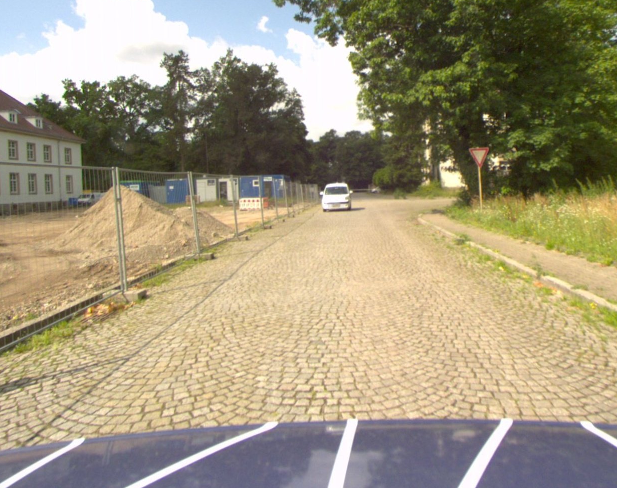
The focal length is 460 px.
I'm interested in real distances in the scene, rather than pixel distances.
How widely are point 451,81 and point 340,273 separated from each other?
12088 mm

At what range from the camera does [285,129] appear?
73.1 m

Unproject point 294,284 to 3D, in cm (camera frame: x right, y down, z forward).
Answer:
(-18, 66, 802)

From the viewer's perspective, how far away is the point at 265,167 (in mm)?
78200

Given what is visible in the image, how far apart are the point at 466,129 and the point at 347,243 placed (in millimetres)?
11793

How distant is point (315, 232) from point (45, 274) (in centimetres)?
802

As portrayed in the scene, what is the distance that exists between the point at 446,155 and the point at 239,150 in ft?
176

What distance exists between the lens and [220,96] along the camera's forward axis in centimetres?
6647

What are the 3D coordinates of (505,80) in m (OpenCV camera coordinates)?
(9.00, -7.37, 19.20)

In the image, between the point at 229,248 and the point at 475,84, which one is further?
the point at 475,84

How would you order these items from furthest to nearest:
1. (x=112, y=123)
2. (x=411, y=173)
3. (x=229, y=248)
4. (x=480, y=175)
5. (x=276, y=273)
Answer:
(x=112, y=123)
(x=411, y=173)
(x=480, y=175)
(x=229, y=248)
(x=276, y=273)

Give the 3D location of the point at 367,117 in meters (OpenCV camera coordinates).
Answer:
(2.66, -5.57, 19.46)

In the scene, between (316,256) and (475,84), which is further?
(475,84)

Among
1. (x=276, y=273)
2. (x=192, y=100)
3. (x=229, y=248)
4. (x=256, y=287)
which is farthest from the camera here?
(x=192, y=100)

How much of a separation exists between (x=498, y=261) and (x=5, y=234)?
28.3 metres

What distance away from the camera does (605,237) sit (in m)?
8.38

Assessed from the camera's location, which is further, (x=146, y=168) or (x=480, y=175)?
(x=146, y=168)

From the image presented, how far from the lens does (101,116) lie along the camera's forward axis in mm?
81085

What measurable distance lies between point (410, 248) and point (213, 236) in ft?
26.2

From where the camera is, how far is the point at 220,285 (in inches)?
330

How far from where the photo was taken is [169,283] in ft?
29.4

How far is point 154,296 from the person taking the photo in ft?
26.1

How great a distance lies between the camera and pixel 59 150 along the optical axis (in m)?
62.7
